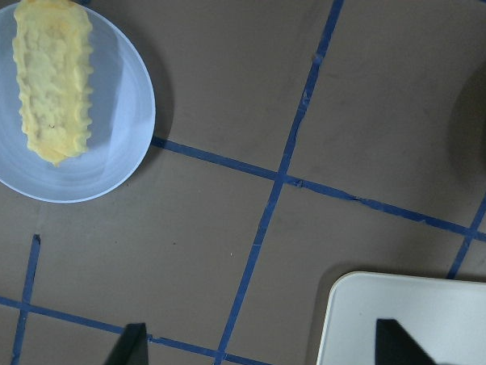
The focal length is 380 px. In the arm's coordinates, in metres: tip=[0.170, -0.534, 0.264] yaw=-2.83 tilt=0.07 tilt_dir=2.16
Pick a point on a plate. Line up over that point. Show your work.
Plate: pixel (122, 112)
Going straight down, the gripper lands at: (237, 203)
Error right in the image: about -0.121 m
Error up in the image: about 0.102 m
Image right, in the arm's axes = (cos(yaw), sin(yaw)) = (cos(-2.83), sin(-2.83)) = (-0.952, -0.307)
Image up, in the arm's axes = (-sin(yaw), cos(yaw)) = (0.307, -0.952)
Move = error right * image right + error up * image up = -0.121 * (-0.952, -0.307) + 0.102 * (0.307, -0.952) = (0.147, -0.060) m
Target = tip + move = (0.170, -0.534) + (0.147, -0.060) = (0.317, -0.594) m
Length of the move = sqrt(0.147^2 + (-0.060)^2) = 0.159 m
Lined up before the move (within 0.02 m)? 0.159 >= 0.02, so no
